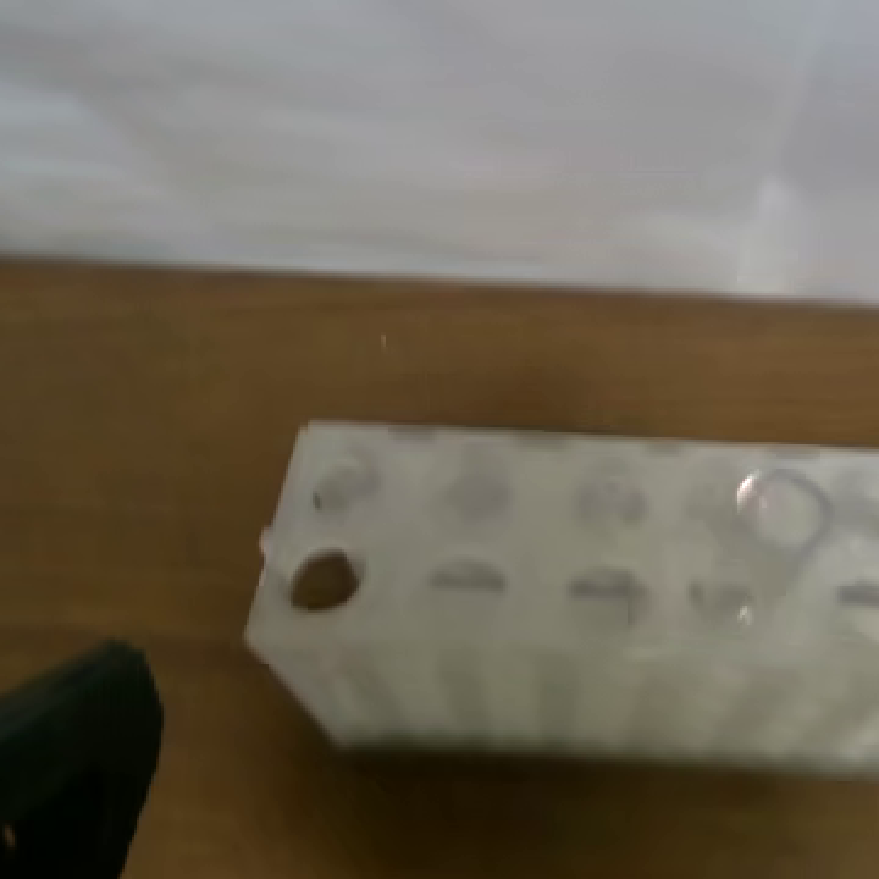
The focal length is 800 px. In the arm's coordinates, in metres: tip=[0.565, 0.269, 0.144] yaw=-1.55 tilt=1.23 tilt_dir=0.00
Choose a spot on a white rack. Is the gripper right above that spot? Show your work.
White rack: at (567, 665)
Where the gripper would land: (550, 873)
Gap right in the picture ≈ 0.003 m
Gap up in the picture ≈ 0.035 m
Picture right, in the arm's axes = (cos(yaw), sin(yaw)) = (cos(-1.55), sin(-1.55)) = (0.021, -1.000)
Picture up, in the arm's axes = (-sin(yaw), cos(yaw)) = (1.000, 0.021)
Move = gap right × picture right + gap up × picture up = 0.003 × (0.021, -1.000) + 0.035 × (1.000, 0.021) = (0.035, -0.002) m
New position = tip + move = (0.565, 0.269) + (0.035, -0.002) = (0.600, 0.267) m
Length of the move = √(0.035² + (-0.002)²) = 0.035 m
Lined up (within 0.02 m)? 0.035 ≥ 0.02, so no
